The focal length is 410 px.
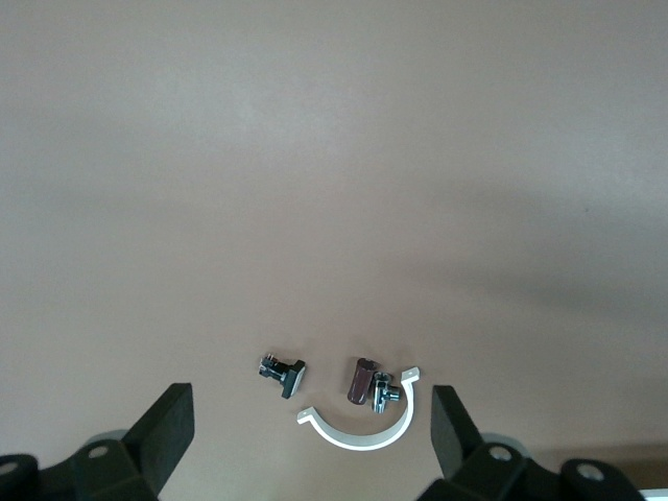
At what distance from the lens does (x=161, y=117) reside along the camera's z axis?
54.6 centimetres

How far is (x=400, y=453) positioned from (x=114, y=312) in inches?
19.66

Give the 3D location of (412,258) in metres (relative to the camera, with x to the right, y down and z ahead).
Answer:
(0.102, 0.005, 0.550)

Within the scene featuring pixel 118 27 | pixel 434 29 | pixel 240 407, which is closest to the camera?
pixel 434 29

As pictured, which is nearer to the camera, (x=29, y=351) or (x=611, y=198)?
(x=611, y=198)

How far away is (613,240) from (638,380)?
204 mm

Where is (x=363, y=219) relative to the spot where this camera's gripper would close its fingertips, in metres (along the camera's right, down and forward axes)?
(0.046, -0.110, 0.382)

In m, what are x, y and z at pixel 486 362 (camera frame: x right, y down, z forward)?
(0.213, 0.153, 0.573)

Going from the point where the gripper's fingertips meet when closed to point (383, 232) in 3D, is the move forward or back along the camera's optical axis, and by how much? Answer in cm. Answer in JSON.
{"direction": "forward", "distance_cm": 38.2}

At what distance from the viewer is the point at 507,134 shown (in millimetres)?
496

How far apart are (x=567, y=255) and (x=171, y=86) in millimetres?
566

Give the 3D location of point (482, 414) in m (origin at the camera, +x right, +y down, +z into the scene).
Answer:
(0.214, 0.236, 0.593)

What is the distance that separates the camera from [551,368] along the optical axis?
56.2 cm

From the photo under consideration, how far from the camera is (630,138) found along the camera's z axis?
0.479 m

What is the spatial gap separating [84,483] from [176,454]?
0.043m

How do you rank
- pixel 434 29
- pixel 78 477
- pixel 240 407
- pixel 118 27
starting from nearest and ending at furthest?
1. pixel 78 477
2. pixel 434 29
3. pixel 118 27
4. pixel 240 407

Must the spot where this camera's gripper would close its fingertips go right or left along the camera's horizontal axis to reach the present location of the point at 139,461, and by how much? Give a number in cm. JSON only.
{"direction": "left", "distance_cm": 4.5}

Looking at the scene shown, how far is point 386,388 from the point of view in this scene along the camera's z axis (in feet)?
1.926

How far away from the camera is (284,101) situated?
1.709ft

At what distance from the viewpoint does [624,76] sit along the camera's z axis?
46.5 centimetres

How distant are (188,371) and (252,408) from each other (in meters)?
0.118

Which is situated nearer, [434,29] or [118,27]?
[434,29]

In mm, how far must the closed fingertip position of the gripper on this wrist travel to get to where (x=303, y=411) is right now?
500

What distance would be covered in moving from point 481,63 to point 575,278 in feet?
0.982

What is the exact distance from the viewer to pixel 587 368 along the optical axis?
55.6cm

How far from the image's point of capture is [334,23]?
19.31 inches

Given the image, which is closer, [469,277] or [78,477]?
[78,477]
